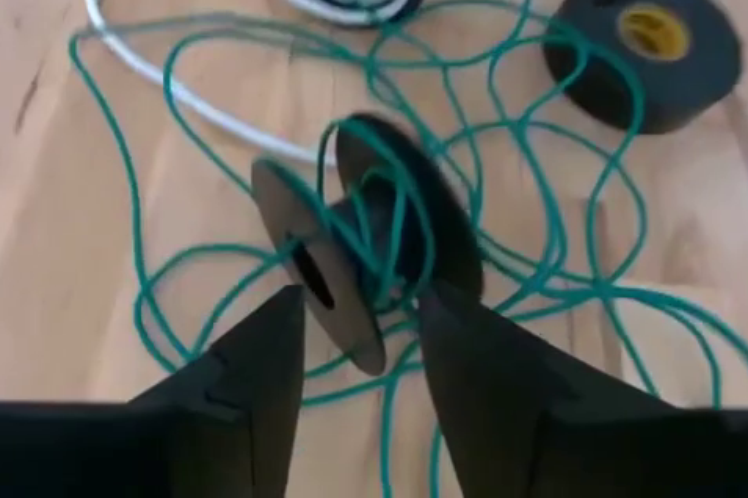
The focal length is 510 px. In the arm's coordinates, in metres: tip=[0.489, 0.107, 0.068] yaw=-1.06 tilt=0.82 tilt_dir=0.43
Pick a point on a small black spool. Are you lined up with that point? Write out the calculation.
Small black spool: pixel (361, 232)
Going straight down, the gripper lands at: (341, 349)
Gap right in the picture ≈ 0.002 m
Gap up in the picture ≈ 0.024 m
Picture right, in the arm's axes = (cos(yaw), sin(yaw)) = (cos(-1.06), sin(-1.06)) = (0.489, -0.872)
Picture up, in the arm's axes = (-sin(yaw), cos(yaw)) = (0.872, 0.489)
Move = gap right · picture right + gap up · picture up = 0.002 · (0.489, -0.872) + 0.024 · (0.872, 0.489) = (0.022, 0.010) m
New position = tip + move = (0.489, 0.107) + (0.022, 0.010) = (0.511, 0.117) m
Distance to move = √(0.022² + 0.010²) = 0.024 m
Lined up (within 0.02 m)? 0.024 ≥ 0.02, so no
